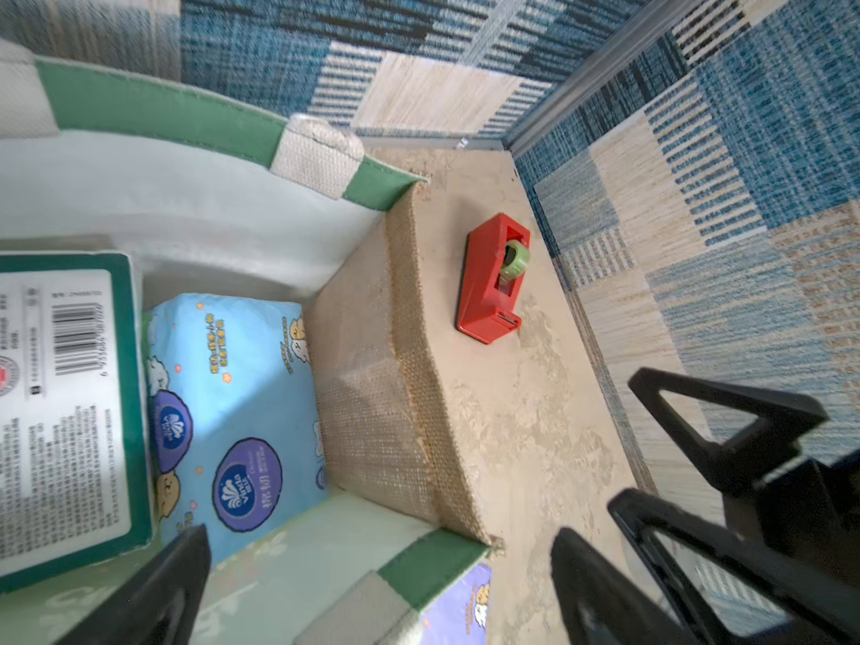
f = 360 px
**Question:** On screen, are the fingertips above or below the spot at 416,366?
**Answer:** below

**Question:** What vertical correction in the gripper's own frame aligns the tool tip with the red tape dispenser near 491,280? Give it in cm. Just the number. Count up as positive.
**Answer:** -8

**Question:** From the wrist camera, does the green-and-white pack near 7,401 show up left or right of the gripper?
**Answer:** left

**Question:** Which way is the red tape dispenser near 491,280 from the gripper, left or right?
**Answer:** right

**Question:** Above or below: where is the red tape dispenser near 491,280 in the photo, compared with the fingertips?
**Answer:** above

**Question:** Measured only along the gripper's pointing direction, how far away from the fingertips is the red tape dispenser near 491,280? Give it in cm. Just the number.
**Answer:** 36

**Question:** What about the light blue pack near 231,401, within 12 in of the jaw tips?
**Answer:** yes

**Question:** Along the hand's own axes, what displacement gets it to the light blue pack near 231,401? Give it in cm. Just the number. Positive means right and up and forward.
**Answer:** [-9, -5, 10]

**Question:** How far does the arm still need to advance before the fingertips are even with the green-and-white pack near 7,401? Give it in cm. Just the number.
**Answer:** 6

